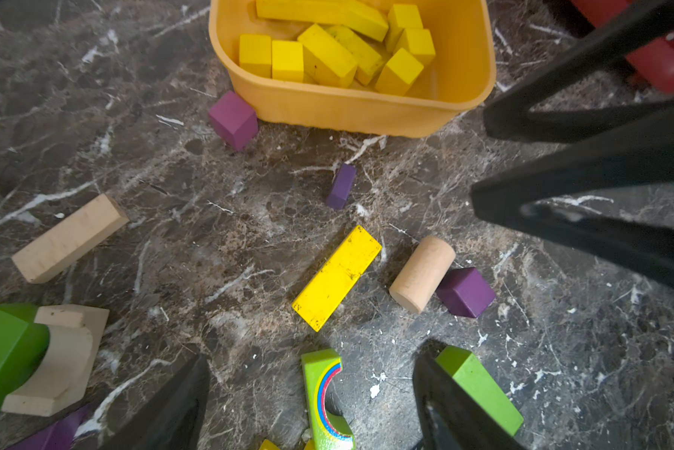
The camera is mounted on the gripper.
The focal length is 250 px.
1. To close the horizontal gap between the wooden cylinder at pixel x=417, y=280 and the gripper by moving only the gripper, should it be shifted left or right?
right
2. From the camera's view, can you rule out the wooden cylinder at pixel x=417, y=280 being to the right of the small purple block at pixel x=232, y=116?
no
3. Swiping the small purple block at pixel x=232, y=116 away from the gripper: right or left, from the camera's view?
left
